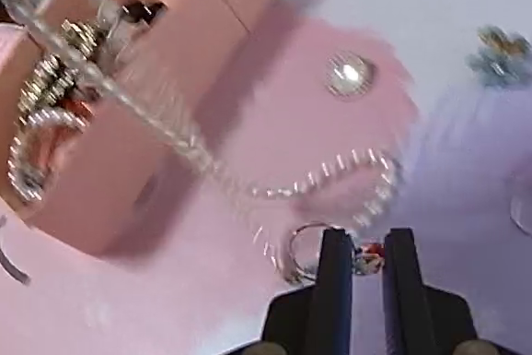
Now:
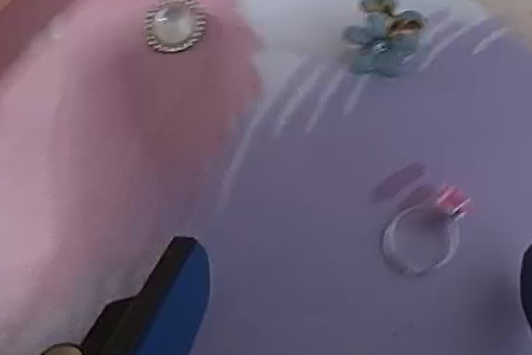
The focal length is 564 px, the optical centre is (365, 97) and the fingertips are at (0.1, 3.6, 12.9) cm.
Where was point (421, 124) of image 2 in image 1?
out of view
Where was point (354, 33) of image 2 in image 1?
[474, 60]
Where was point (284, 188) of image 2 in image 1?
[441, 185]
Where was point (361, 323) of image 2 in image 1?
[499, 272]
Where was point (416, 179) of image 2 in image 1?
out of view
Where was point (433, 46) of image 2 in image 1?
out of view
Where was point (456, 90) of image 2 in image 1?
out of view
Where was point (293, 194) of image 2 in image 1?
[447, 188]
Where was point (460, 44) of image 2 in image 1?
out of view
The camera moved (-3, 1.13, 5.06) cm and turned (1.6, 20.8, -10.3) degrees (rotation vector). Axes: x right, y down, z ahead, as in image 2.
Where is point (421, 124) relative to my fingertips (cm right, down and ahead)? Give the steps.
Match in image 1: out of view, so can't triangulate
Estimated depth ≈ 15.3 cm
Right of the camera = (x - centre x) * depth / focal length = (421 - 365) * 15.3 / 564 = 1.5 cm
Down from the camera = (y - centre y) * depth / focal length = (124 - 97) * 15.3 / 564 = 0.7 cm
From the fingertips = (right, down, depth) - fingertips = (1.5, 0.7, 15.3) - (0.1, 3.6, 12.9) = (1.4, -2.9, 2.4) cm
Would the fingertips close on that exact spot? no
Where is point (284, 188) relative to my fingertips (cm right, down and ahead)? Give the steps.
Match in image 1: (441, 185)
Lens distortion: small
Without the rotation = (441, 185) rotated by (-1.6, -20.8, 10.3) degrees = (215, 197)
Parallax in x = 215 - 284 = -69 px
Pixels from centre = 215 - 365 = -150 px
Depth = (focal length * move right - pixels from centre * move ahead) / parallax = (564 * (-3) - (-150) * 5.06) / (-69) = (-1692 - (-759)) / (-69) = -933 / (-69) = 13.5 cm
Right of the camera = (x - centre x) * depth / focal length = (284 - 365) * 13.5 / 564 = -1.9 cm
Down from the camera = (y - centre y) * depth / focal length = (188 - 97) * 13.5 / 564 = 2.2 cm
From the fingertips = (right, down, depth) - fingertips = (-1.9, 2.2, 13.5) - (0.1, 3.6, 12.9) = (-2.0, -1.4, 0.6) cm
Would the fingertips close on that exact spot? maybe
